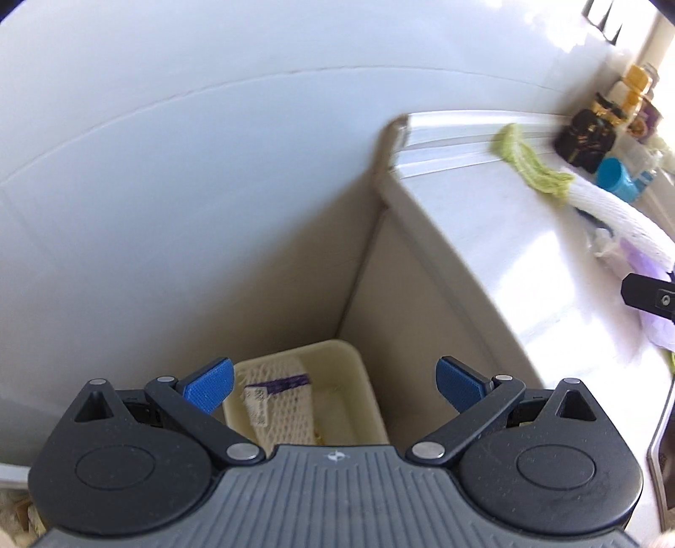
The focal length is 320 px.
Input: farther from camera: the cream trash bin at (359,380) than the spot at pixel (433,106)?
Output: yep
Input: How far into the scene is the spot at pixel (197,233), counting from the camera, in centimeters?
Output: The camera is 25cm from the spot at pixel (197,233).
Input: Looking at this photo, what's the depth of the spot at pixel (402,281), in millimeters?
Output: About 332mm.
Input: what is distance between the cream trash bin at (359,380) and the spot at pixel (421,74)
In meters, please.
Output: ~0.35m
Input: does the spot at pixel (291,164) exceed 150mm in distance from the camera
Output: yep
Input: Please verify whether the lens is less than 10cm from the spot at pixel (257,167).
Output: nope
